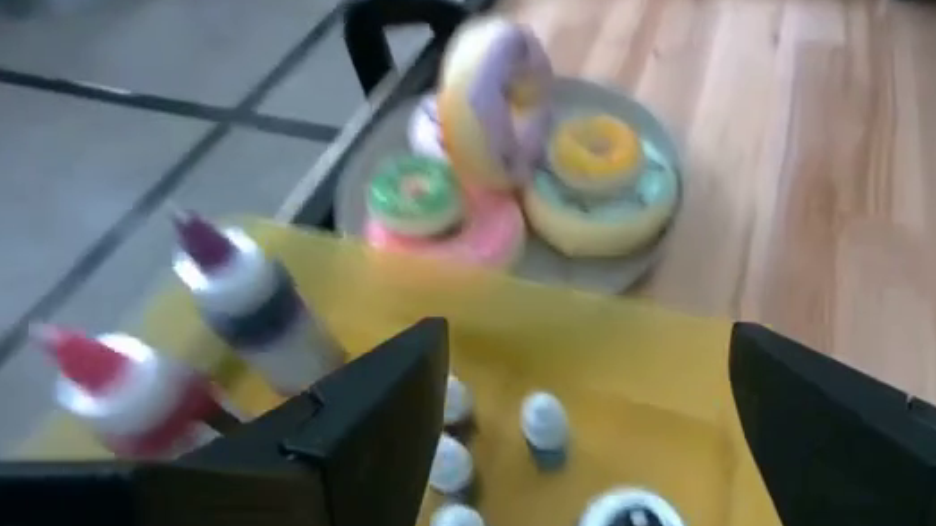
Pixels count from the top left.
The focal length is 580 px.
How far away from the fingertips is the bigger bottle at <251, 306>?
Close to 0.154 m.
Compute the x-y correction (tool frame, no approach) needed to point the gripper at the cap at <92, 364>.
The offset is 0.147 m left and 0.036 m down.
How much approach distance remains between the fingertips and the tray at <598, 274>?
Estimated 0.178 m.
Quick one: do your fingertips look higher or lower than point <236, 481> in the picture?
In the picture, the fingertips appear higher than point <236, 481>.
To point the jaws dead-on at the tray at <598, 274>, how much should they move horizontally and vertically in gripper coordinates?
The alignment correction needed for the tray at <598, 274> in the tool frame is 0.015 m right and 0.057 m down.
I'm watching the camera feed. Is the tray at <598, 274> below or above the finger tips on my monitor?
The tray at <598, 274> appears above the finger tips in the image.
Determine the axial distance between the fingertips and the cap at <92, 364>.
0.053 m from the fingertips.
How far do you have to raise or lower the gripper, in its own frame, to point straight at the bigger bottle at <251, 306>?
The up/down offset of the bigger bottle at <251, 306> from the tool axis, in the gripper's own frame, is 0.035 m down.
